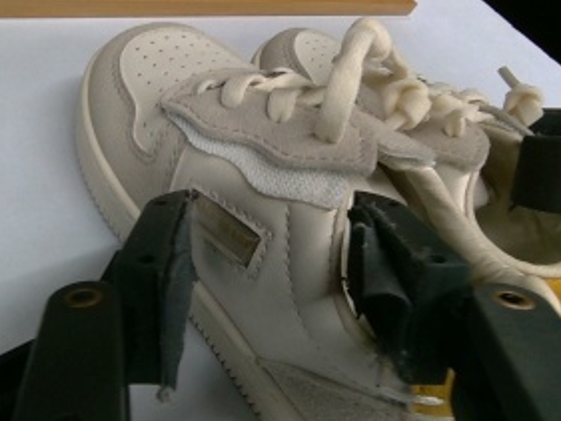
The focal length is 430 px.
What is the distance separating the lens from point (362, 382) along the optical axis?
0.089m

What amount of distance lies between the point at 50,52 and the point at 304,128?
0.129 m

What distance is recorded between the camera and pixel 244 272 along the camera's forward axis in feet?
0.319

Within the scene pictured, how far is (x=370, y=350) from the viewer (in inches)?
3.39

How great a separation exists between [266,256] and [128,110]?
2.83 inches

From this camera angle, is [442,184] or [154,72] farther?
[154,72]

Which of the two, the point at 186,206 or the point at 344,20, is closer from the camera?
the point at 186,206

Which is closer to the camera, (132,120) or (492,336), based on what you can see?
(492,336)

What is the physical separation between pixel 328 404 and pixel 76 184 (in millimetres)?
106

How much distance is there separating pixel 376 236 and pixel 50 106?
0.131 metres

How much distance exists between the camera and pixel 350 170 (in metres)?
0.095

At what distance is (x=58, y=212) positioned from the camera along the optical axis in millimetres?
133

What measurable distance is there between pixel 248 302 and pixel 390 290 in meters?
0.040

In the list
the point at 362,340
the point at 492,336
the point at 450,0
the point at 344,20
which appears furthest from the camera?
the point at 450,0

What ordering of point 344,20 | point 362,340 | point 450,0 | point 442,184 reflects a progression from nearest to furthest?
point 362,340, point 442,184, point 344,20, point 450,0

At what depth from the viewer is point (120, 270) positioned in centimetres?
6.9

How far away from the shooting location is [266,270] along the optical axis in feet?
0.311

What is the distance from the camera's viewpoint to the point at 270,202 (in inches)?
3.70

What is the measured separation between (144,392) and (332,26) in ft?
0.823

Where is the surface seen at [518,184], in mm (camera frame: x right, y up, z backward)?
(71, 8, -138)

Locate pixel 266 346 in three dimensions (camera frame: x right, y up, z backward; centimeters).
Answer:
(-0.4, -3.6, -11.5)

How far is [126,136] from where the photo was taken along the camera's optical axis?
128 mm

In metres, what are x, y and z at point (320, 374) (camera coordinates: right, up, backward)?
(0.008, -0.035, -0.094)
